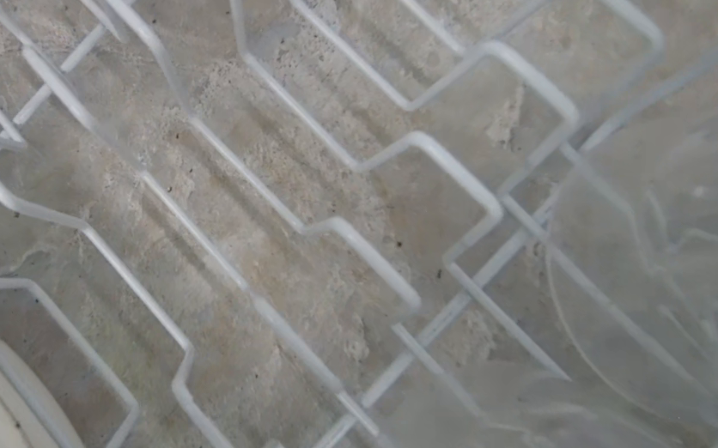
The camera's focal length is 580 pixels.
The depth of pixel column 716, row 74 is 24.2 centimetres.
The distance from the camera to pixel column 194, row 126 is 21.0 centimetres.
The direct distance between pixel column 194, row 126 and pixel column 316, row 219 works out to 5.6 centimetres.
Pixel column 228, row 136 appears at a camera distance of 21.3 centimetres.
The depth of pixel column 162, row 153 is 20.9 centimetres.
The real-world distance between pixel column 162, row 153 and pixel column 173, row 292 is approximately 5.0 centimetres.
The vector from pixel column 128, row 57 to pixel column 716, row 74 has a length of 21.1 centimetres.
